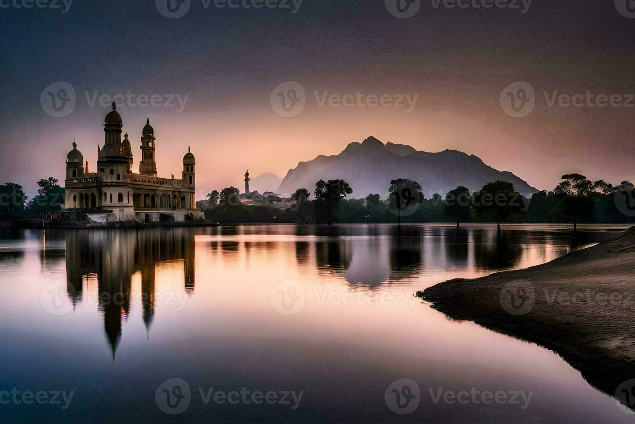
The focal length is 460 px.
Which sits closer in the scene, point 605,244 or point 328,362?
point 328,362

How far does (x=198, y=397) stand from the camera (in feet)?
30.6

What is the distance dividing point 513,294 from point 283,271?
14.8m

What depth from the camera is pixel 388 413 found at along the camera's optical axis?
8625 millimetres

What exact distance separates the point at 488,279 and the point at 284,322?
34.9 feet

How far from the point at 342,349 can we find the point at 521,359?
446cm

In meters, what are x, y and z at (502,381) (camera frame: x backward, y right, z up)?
(-9.99, 4.02, -3.69)

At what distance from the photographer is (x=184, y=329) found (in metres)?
14.3

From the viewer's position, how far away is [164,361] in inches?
447

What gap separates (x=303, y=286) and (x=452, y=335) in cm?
1054

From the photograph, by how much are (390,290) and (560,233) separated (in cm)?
6646

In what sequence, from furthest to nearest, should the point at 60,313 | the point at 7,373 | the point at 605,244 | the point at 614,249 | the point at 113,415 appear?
the point at 605,244 > the point at 614,249 > the point at 60,313 > the point at 7,373 > the point at 113,415

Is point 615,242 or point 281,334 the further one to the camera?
point 615,242

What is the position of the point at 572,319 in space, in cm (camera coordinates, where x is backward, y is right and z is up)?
(-1318, 731, -309)

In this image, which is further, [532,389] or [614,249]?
[614,249]

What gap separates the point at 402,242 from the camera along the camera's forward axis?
56.5 metres

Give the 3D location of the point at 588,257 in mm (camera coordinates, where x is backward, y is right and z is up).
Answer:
(-27938, 16515, -2772)

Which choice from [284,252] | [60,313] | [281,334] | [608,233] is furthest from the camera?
[608,233]

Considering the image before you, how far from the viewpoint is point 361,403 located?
8.95 meters

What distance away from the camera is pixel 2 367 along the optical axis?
35.6ft

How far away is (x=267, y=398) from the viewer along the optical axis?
9.30 metres

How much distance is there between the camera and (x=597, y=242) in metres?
46.3

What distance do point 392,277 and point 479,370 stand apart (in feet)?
46.4
